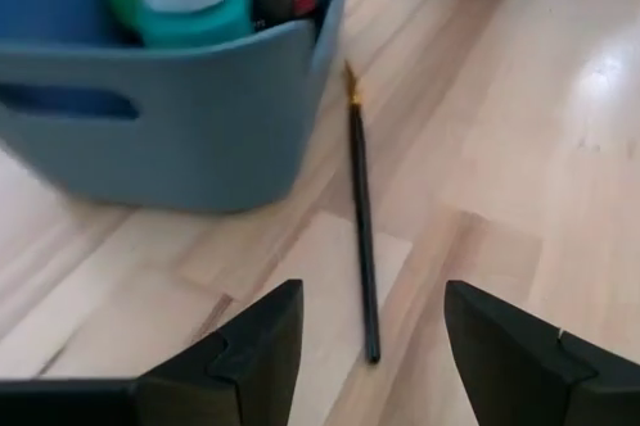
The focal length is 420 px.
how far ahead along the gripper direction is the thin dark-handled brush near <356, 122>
4.6 inches.
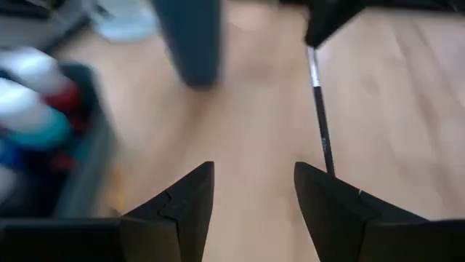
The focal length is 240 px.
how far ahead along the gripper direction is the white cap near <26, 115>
2.0 inches.
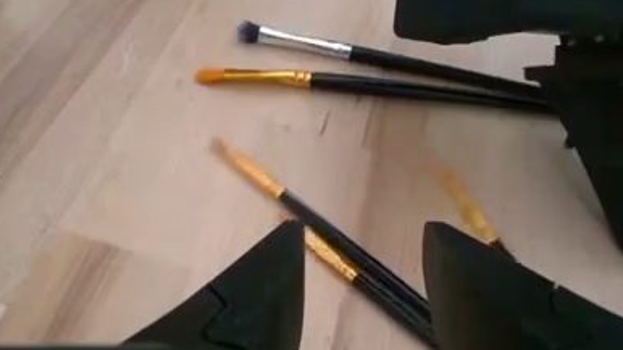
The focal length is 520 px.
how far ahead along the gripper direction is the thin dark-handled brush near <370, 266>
2.0 inches.
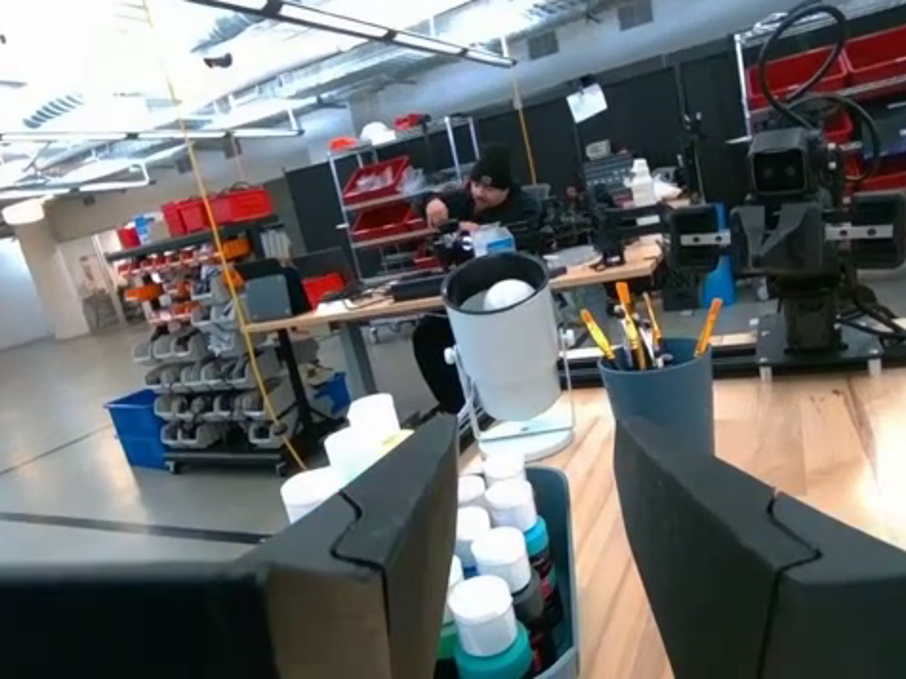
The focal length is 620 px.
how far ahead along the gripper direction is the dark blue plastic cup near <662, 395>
12.1 inches.
